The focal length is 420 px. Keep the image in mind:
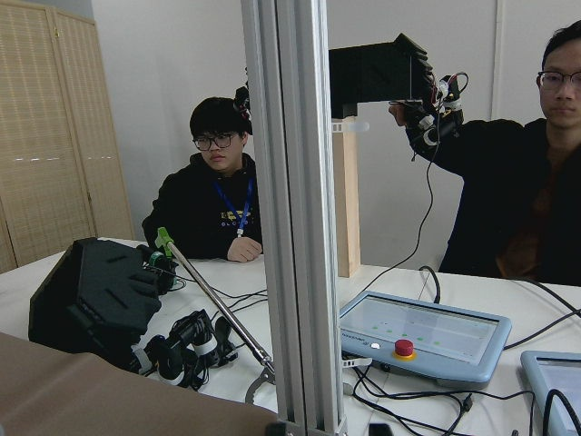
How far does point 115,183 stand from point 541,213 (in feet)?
6.908

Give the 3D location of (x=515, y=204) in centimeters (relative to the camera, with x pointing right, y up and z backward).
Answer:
(66.8, 3.5, -125.4)

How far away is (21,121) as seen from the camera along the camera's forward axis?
6.081 ft

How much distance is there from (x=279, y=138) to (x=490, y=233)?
45.42 inches

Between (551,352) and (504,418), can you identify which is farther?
(551,352)

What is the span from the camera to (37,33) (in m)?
1.886

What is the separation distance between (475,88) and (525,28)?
12.47 inches

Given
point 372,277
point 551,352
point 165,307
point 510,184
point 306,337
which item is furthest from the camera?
point 510,184

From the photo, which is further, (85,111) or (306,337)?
(85,111)

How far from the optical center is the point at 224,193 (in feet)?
4.903

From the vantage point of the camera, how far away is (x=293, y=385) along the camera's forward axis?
40.9cm

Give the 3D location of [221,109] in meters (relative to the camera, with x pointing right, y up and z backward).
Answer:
(-0.238, 0.367, -1.438)

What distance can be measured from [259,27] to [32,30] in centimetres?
202.9

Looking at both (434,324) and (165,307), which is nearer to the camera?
(434,324)

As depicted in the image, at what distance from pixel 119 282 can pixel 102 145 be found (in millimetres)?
1729

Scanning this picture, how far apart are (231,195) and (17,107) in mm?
1118

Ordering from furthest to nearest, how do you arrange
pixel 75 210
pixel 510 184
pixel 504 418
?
pixel 75 210, pixel 510 184, pixel 504 418

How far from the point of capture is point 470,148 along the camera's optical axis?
4.361 feet

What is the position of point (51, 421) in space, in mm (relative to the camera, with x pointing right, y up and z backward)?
(-279, -239, -485)

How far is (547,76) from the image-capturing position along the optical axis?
1.152m

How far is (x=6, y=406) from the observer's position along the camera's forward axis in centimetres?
51.6

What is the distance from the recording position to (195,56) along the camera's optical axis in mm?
2582

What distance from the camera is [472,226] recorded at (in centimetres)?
134.3
